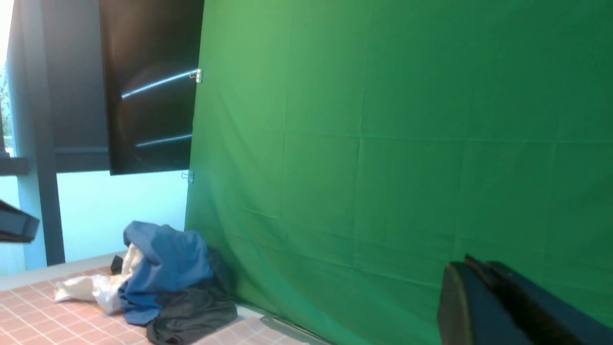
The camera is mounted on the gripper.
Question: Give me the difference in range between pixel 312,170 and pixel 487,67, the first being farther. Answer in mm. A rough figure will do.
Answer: about 213 mm

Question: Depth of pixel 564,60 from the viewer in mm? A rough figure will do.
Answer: about 614 mm

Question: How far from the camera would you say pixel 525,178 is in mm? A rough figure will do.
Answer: about 658 mm

